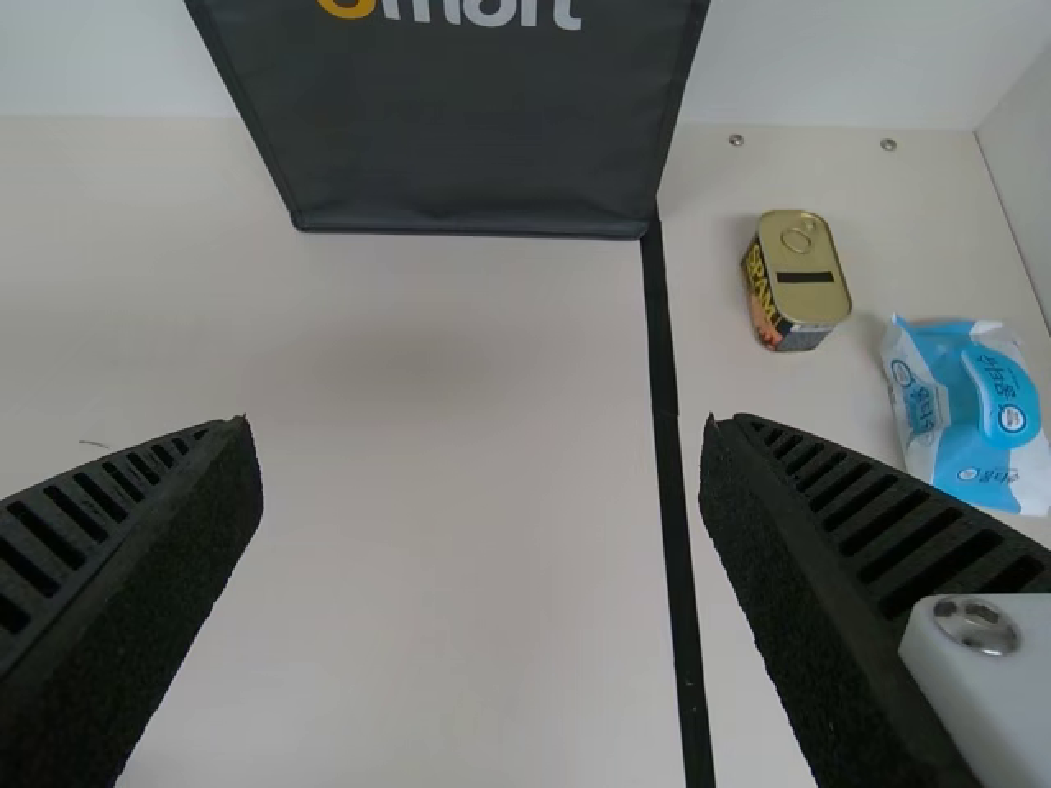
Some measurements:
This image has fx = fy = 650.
**Question:** From the camera's view, which of the two is not the rightmost: the black strip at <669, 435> or the blue-white packet at <964, 401>?
**Answer:** the black strip

**Question:** Is a rightward sweep from the image centre the one that risks meeting the blue-white packet at <964, 401>?
**Answer:** yes

